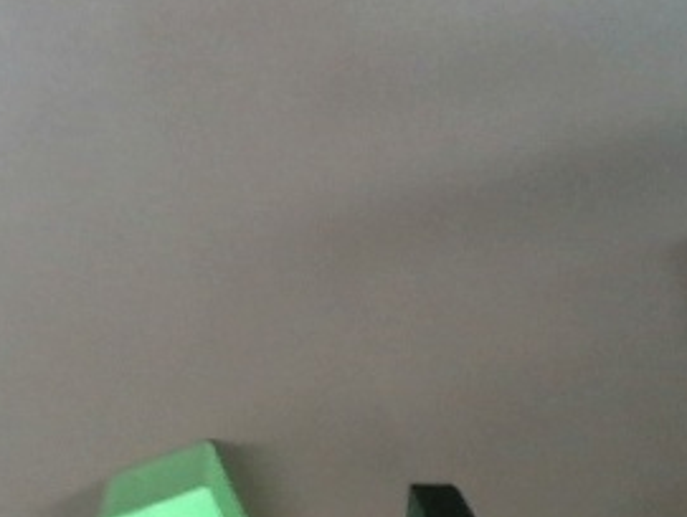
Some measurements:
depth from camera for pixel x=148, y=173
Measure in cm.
Approx. 51.4 cm.
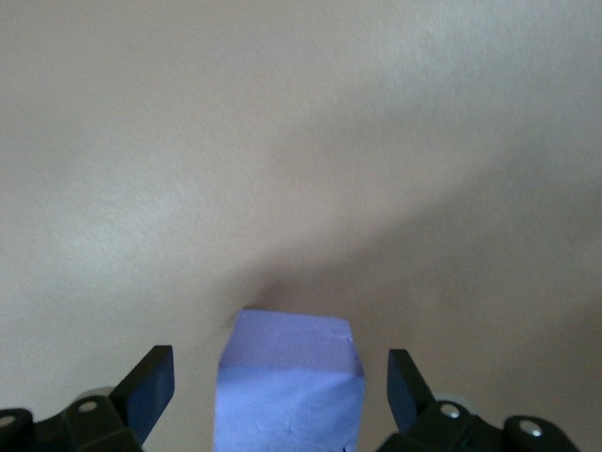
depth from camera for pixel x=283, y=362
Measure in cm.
Approx. 15.0 cm.
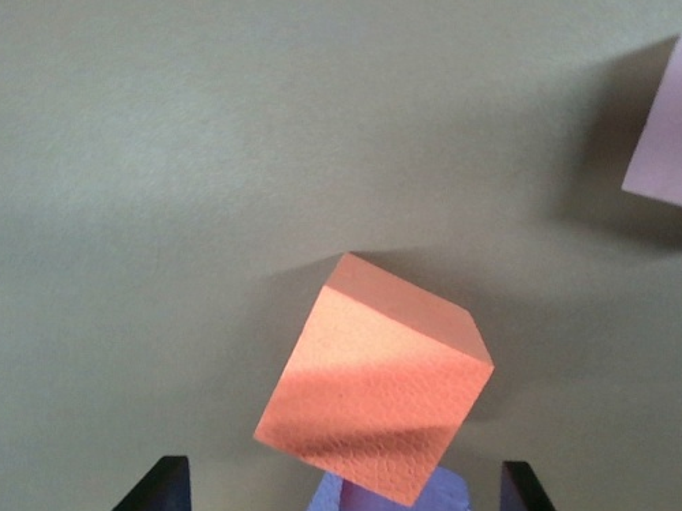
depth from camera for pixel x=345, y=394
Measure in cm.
Approx. 16.8 cm.
